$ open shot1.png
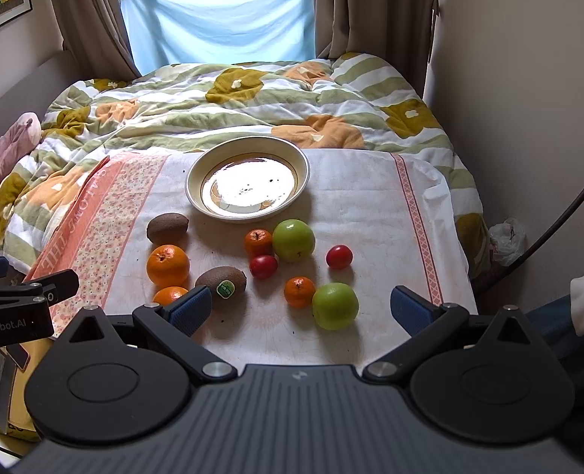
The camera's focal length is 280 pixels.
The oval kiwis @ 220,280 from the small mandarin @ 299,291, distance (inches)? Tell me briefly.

It's about 3.6 inches.

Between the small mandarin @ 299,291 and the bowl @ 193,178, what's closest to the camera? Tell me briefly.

The small mandarin, by the look of it.

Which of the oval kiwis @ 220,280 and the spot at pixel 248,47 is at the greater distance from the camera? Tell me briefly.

The spot at pixel 248,47 is the farther one.

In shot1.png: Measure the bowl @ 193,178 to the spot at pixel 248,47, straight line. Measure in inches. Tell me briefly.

It comes to 52.8 inches.

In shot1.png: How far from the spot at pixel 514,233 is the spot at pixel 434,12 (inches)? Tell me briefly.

About 44.1 inches apart.

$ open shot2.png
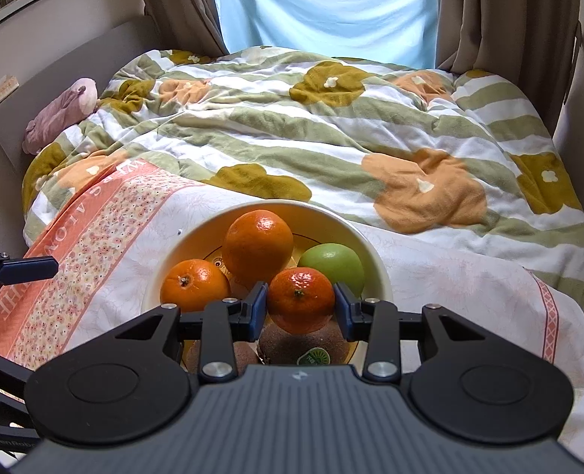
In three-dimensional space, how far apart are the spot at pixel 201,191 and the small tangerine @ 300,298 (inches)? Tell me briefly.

It comes to 10.8 inches.

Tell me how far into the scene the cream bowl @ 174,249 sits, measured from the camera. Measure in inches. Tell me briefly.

Roughly 9.5 inches.

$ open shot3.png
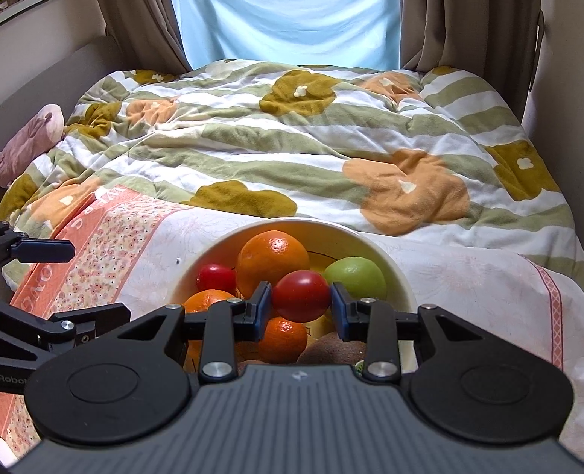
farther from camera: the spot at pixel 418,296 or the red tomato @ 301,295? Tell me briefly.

The spot at pixel 418,296, it's more distant.

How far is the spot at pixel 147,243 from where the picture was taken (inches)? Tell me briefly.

That's 11.8 inches.

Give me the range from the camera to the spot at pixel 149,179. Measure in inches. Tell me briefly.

Close to 28.0 inches.

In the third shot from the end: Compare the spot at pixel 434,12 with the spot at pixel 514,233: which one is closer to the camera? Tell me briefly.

The spot at pixel 514,233 is closer.

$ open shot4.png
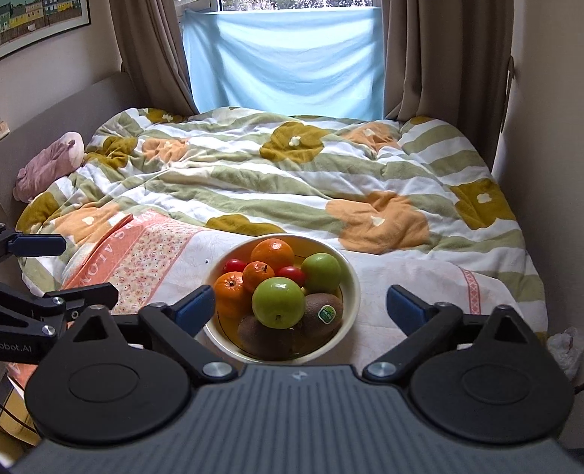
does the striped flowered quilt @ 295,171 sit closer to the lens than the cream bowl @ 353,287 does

No

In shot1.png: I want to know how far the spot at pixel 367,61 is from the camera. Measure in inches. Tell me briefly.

Close to 39.7 inches.

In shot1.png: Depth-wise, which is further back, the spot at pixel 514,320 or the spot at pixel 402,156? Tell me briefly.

The spot at pixel 402,156 is further.

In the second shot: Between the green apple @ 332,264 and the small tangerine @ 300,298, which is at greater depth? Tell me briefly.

The green apple, it's more distant.

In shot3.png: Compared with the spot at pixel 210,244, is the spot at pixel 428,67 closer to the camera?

No

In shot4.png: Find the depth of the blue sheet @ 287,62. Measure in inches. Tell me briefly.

Roughly 51.3 inches.

